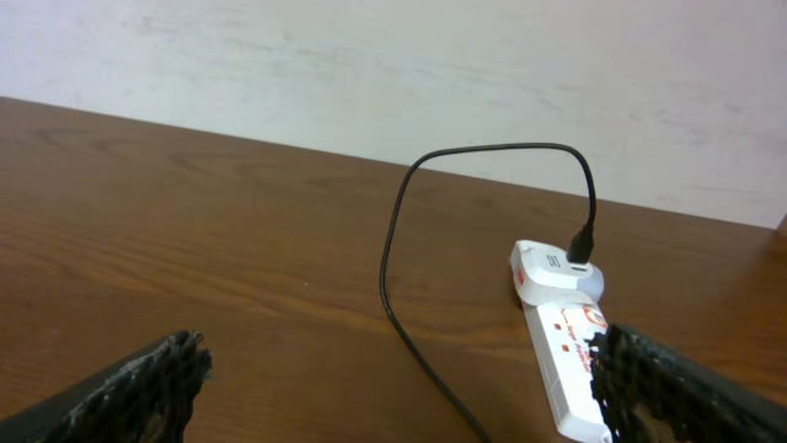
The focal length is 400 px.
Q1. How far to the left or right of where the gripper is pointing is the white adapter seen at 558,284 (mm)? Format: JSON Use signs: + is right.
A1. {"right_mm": 138}

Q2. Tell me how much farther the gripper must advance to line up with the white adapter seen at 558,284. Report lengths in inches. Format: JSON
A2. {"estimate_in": 8.1}

